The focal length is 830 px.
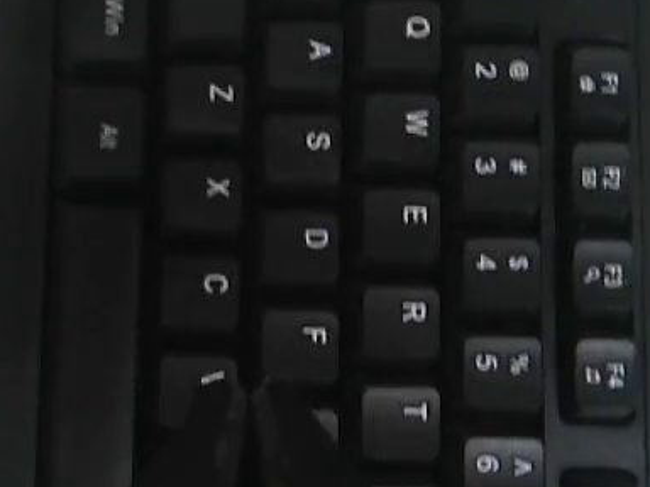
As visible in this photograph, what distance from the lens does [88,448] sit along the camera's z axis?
0.500ft

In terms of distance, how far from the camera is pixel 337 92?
0.164 meters

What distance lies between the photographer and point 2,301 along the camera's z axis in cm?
15.6

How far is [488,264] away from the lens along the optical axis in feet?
0.538

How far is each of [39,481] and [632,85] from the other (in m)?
0.138

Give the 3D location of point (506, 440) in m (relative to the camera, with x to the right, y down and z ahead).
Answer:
(0.034, 0.037, 0.161)

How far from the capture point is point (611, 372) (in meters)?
0.165

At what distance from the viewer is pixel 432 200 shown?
16.4cm

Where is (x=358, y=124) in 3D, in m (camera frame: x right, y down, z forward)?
(0.006, -0.023, 0.165)

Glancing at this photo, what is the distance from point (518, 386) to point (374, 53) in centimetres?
7.0

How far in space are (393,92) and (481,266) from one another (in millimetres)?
38

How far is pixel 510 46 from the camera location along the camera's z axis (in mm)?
169

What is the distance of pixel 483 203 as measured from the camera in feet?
0.540

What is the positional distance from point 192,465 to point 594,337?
10.1 cm

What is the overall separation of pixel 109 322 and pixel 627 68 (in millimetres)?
112

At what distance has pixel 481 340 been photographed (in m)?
0.162

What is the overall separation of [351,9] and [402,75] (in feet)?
0.055

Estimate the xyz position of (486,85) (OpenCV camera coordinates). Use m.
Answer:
(0.031, -0.031, 0.167)
